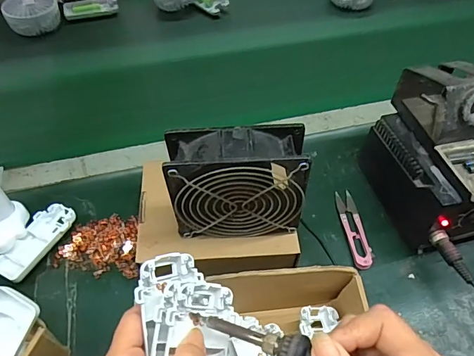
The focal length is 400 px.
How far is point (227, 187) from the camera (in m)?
0.343
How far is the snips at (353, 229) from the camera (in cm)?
46.7
